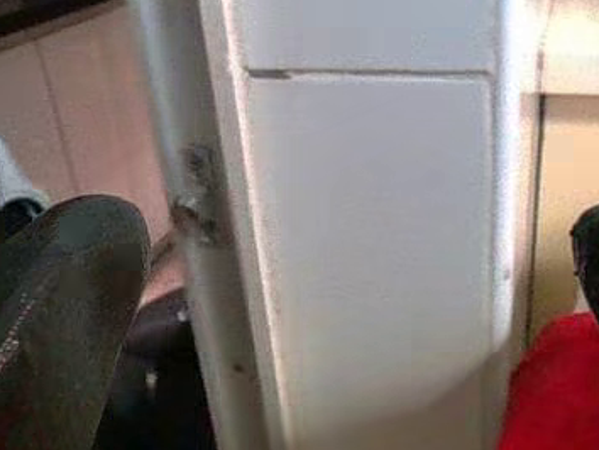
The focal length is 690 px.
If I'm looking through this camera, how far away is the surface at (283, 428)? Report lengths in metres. 0.473 metres.
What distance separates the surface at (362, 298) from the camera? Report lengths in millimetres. 397 millimetres.
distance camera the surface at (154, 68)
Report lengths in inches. 13.7 inches.
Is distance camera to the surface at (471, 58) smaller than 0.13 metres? No.
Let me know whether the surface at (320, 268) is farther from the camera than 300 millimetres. Yes.
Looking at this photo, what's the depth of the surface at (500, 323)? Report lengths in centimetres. 38.0 centimetres.
